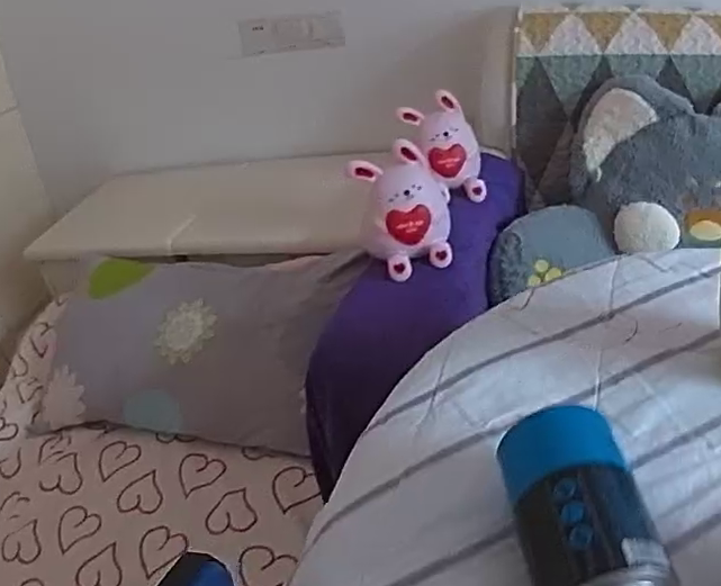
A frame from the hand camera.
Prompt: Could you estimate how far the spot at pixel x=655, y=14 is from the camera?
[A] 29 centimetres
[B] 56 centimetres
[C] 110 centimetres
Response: C

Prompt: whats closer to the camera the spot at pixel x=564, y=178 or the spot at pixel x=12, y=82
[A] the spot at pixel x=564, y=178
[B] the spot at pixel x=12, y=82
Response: A

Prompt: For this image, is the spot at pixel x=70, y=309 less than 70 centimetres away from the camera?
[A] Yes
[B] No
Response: B

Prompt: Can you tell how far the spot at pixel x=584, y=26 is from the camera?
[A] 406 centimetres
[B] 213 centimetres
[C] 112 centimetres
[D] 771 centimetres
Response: C

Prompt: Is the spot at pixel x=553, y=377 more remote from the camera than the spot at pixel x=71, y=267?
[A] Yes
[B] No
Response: B

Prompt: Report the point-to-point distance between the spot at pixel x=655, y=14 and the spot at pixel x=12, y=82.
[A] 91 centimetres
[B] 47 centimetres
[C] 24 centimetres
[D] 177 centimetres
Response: D

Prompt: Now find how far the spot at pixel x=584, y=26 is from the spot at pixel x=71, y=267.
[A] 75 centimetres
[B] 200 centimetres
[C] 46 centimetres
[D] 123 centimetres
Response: D

